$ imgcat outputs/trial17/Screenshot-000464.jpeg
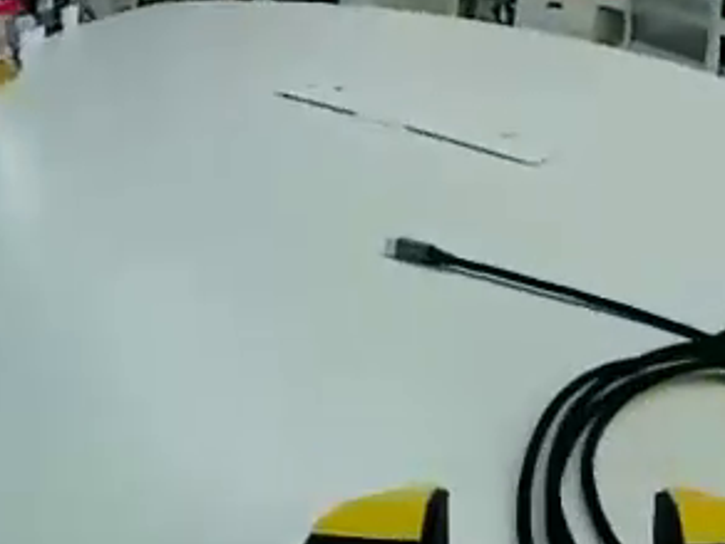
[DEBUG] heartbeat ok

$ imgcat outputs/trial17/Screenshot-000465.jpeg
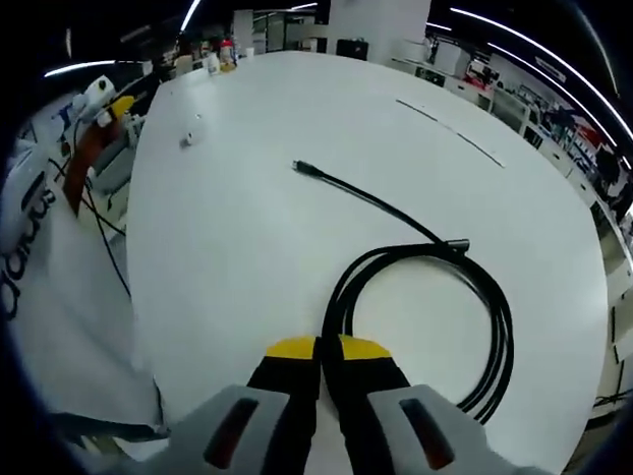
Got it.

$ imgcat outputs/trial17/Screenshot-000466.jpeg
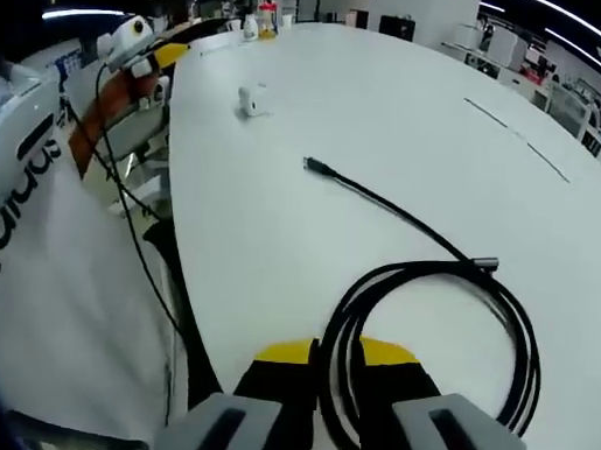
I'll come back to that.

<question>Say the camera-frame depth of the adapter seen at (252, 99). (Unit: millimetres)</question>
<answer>289</answer>
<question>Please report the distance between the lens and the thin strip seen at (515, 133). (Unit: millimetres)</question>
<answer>332</answer>
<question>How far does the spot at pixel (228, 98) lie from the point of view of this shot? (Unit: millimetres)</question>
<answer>373</answer>
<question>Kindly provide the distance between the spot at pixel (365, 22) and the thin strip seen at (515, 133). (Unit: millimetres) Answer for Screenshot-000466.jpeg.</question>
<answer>3730</answer>
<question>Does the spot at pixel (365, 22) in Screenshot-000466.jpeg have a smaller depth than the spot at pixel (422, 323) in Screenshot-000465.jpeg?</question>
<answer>no</answer>
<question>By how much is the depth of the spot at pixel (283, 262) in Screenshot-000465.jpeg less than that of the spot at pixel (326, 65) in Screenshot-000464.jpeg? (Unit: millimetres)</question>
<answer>488</answer>
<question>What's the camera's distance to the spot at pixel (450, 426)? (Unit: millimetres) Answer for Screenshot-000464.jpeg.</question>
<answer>182</answer>
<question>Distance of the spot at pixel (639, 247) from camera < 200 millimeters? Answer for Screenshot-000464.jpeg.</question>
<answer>no</answer>
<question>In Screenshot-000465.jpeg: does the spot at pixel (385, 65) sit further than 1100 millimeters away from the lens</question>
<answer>yes</answer>
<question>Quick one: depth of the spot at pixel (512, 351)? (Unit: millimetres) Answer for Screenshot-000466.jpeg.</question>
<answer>112</answer>
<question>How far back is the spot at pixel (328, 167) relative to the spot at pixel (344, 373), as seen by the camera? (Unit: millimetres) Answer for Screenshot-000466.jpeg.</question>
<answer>108</answer>
